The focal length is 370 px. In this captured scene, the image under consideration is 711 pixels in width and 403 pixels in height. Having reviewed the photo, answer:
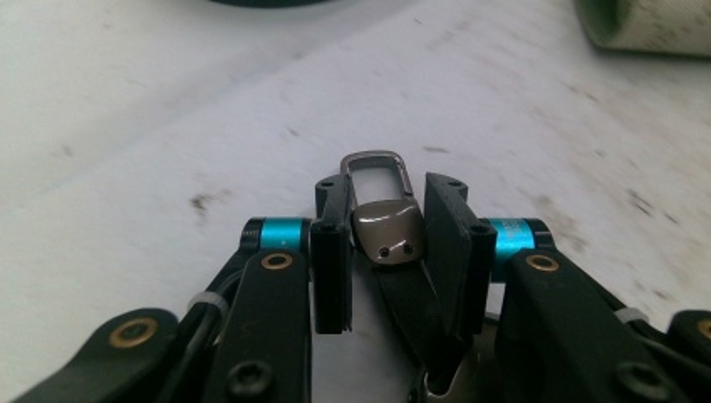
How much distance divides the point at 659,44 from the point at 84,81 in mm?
231

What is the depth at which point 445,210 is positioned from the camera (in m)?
0.08

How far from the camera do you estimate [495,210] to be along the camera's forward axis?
120mm

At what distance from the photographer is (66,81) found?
15.1 cm

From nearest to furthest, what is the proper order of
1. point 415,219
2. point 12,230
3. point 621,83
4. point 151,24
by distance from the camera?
1. point 415,219
2. point 12,230
3. point 621,83
4. point 151,24

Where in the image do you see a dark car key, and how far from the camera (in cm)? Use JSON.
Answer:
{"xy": [386, 234], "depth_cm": 9.7}

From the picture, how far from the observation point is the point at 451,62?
0.500ft

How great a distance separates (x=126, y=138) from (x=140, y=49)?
50 millimetres

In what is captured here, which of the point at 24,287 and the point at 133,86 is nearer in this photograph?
the point at 24,287

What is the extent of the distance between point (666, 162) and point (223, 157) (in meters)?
0.16

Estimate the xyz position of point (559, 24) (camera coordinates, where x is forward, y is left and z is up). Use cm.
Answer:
(16.4, -9.2, 8.0)

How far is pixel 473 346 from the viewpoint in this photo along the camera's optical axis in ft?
0.26

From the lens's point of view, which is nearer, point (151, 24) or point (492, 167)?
point (492, 167)

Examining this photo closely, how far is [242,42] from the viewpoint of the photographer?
160 millimetres

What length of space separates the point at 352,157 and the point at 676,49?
0.451 ft

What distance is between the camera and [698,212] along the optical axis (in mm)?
118

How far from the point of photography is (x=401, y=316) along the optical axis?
3.47 inches

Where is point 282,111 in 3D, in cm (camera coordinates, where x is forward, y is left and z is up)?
(14.1, 2.8, 3.5)
